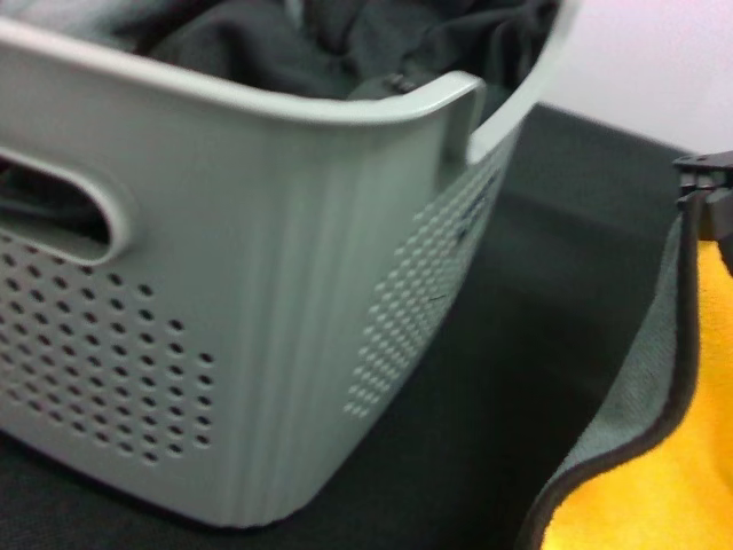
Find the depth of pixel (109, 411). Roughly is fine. ~10 in.
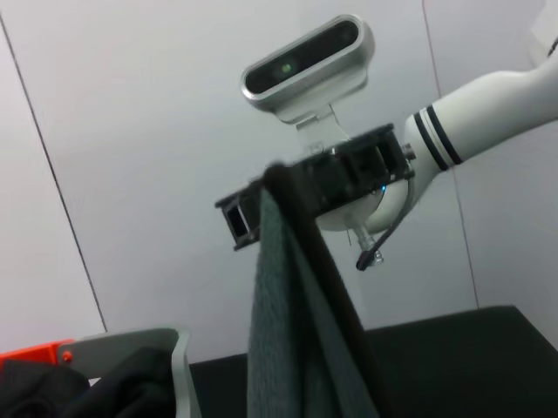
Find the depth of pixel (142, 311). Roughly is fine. ~31 in.
